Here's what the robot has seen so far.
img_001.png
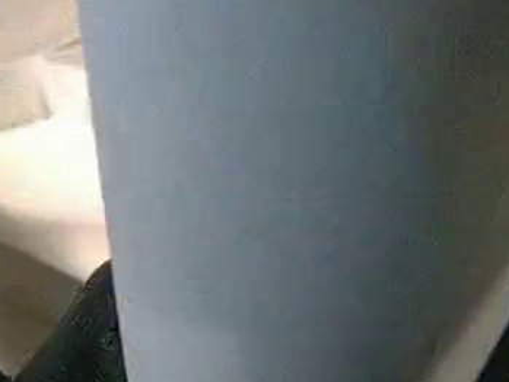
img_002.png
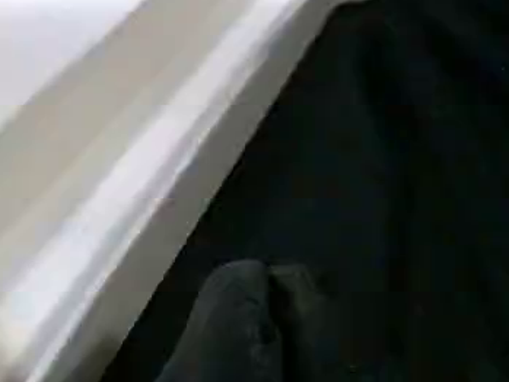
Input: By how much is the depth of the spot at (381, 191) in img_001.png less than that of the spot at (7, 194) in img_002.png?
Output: 14.8cm
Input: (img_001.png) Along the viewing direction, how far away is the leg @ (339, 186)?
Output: approx. 4.5cm
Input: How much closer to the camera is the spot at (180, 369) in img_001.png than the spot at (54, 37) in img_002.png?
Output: 23.1cm
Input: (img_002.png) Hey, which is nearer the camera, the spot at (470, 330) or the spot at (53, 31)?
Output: the spot at (470, 330)
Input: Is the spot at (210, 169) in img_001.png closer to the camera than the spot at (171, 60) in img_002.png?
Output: yes
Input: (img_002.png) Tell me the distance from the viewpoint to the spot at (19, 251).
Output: approx. 18.6cm
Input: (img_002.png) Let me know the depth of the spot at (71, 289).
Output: approx. 17.6cm
